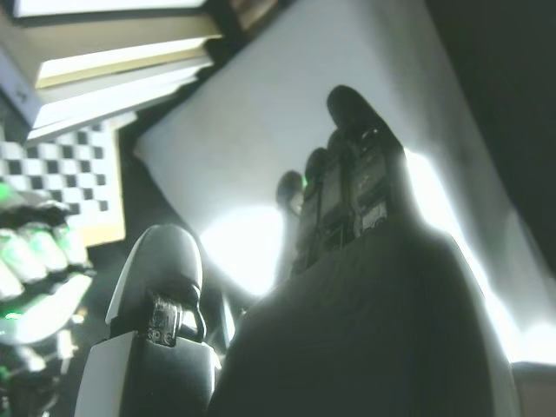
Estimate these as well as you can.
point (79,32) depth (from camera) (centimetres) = 16.5
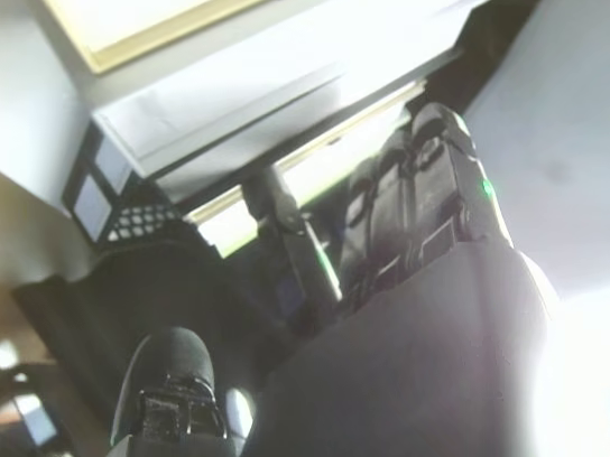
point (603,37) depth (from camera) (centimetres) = 20.4
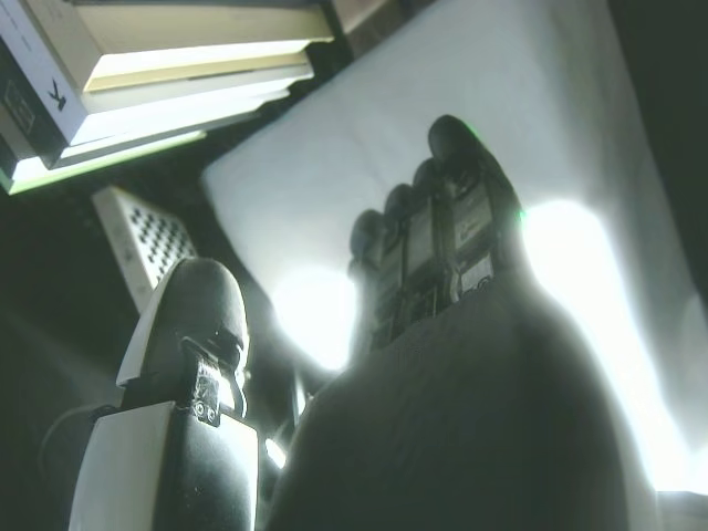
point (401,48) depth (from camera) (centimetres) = 31.5
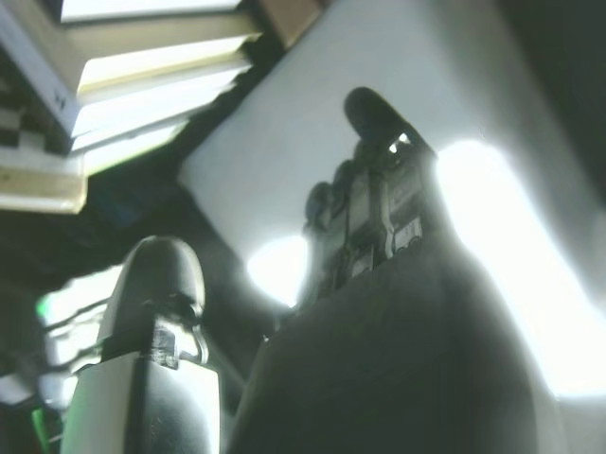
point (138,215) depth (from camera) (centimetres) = 58.2
